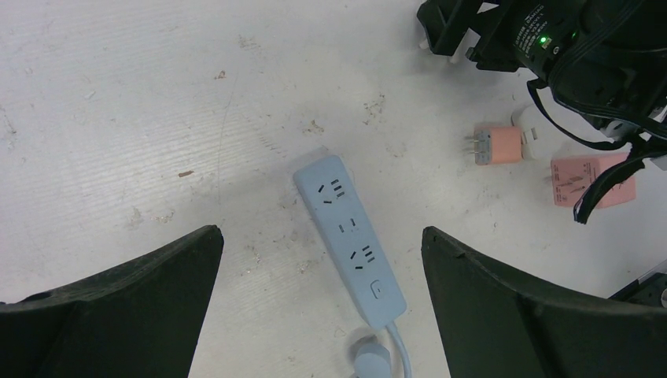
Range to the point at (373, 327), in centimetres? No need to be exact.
33 centimetres
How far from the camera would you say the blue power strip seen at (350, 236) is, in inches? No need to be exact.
13 inches
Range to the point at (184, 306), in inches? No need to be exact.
4 inches
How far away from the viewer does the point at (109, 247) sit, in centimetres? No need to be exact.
28 centimetres
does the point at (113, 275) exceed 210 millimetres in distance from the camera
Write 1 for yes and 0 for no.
0
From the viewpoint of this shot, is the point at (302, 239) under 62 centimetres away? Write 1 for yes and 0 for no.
1
